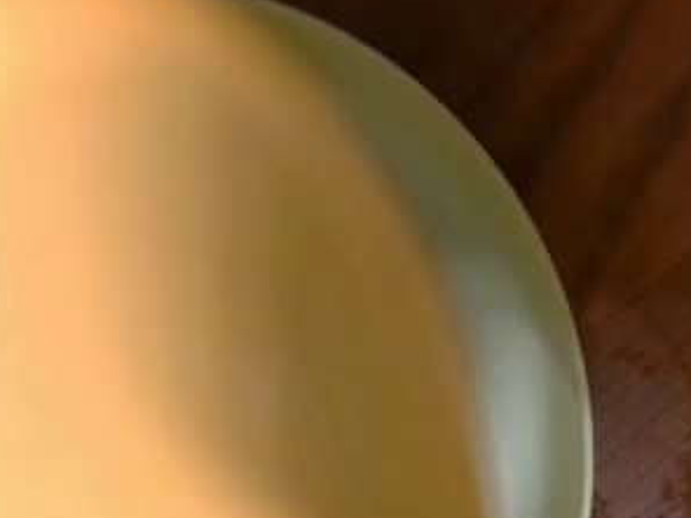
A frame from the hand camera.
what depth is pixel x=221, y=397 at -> About 148mm.
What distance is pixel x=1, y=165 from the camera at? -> About 165mm.
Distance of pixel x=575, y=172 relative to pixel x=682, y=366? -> About 47mm.
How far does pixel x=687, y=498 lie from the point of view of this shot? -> About 150mm.
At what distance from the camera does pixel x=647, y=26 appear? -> About 155mm.
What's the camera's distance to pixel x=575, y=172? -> About 159mm.
